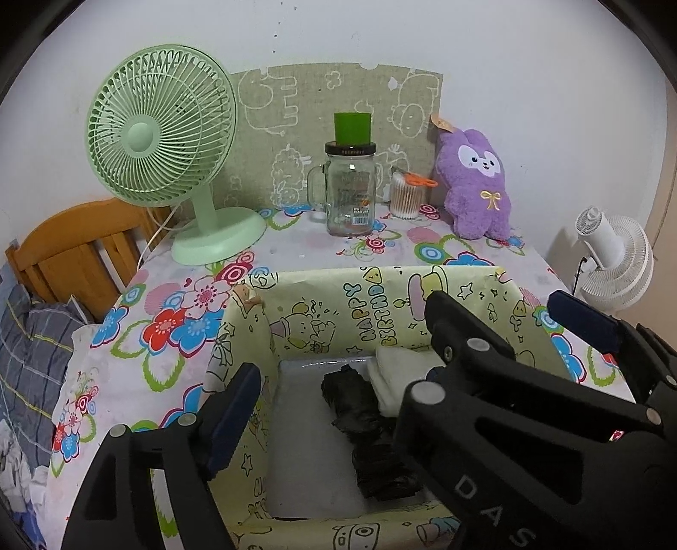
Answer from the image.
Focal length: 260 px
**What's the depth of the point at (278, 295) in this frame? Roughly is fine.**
It's roughly 17 cm from the lens.

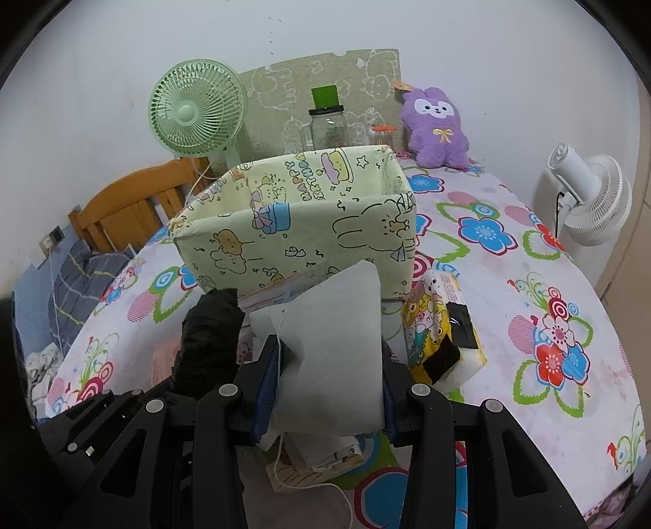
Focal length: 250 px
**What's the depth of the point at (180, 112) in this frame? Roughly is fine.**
It's roughly 33 cm from the lens.

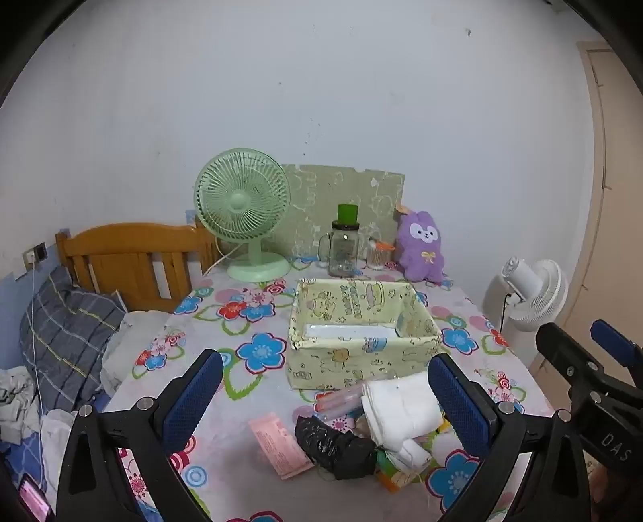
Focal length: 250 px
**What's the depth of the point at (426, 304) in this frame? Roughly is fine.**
It's roughly 55 cm from the lens.

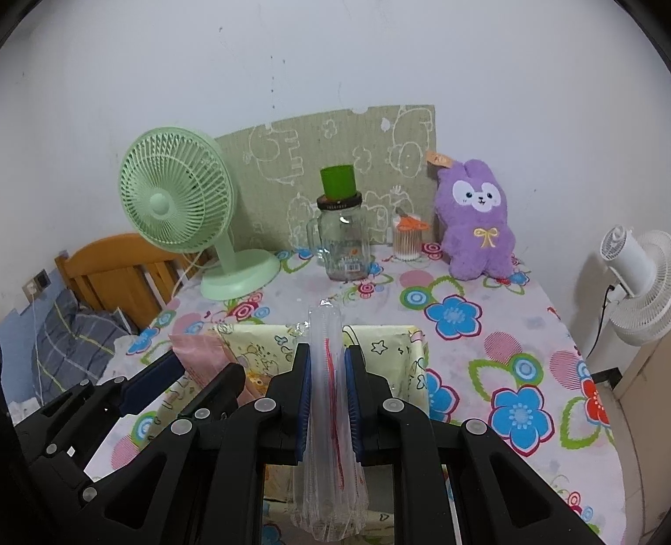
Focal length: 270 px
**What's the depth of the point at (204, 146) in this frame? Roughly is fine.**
It's roughly 31 cm from the lens.

